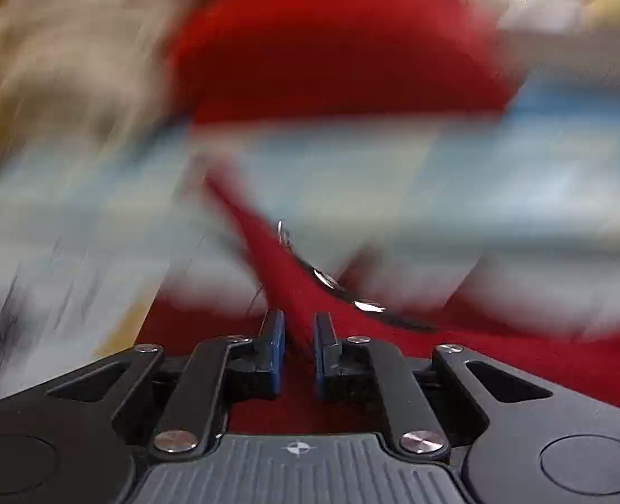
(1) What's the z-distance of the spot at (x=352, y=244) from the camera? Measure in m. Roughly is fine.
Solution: 0.42 m.
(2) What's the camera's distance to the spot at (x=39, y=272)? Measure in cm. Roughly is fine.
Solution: 45 cm.
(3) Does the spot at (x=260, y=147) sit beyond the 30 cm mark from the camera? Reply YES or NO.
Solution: YES.
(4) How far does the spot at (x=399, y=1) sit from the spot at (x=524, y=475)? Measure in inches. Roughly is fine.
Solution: 24 in.
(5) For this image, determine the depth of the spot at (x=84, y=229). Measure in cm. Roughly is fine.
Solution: 52 cm.
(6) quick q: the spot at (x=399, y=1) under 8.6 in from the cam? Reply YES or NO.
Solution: NO.
